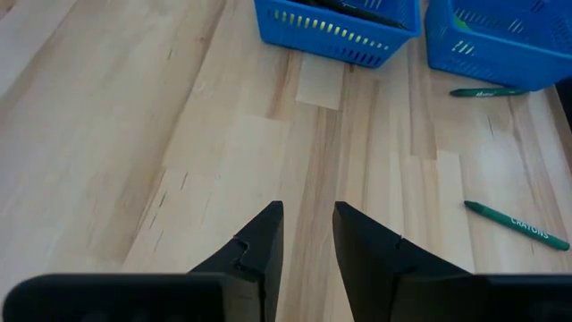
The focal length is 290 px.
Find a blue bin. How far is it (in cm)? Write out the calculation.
Location: (302, 27)
Endpoints: (260, 33), (419, 33)
Span in the image = 419 − 260 = 159 px
Actual span ≈ 14.4 cm
Depth = focal length × actual span ÷ span in the image = 290 × 14.4 ÷ 159 = 26.3 cm
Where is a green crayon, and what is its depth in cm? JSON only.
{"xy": [511, 223], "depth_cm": 24.1}
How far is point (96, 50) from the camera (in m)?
0.263
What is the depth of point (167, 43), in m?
0.278
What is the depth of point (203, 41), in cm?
28.5
